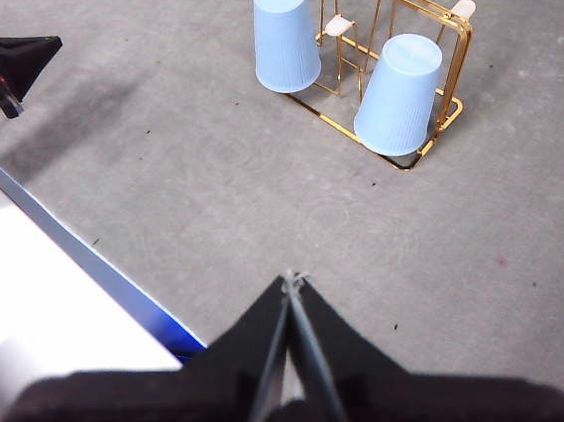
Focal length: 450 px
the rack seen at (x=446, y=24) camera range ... 15.7 inches.
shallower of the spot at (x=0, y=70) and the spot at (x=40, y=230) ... The spot at (x=0, y=70).
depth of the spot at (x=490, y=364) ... 16.7 inches.
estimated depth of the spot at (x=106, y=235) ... 20.6 inches.
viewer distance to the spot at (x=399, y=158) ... 21.0 inches.
